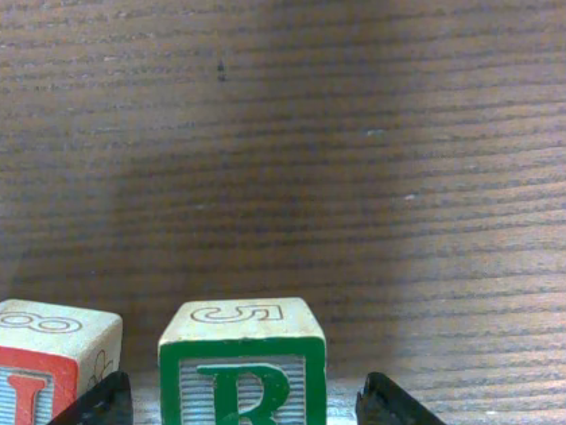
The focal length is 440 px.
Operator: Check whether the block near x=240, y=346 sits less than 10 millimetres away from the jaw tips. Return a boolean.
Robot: False
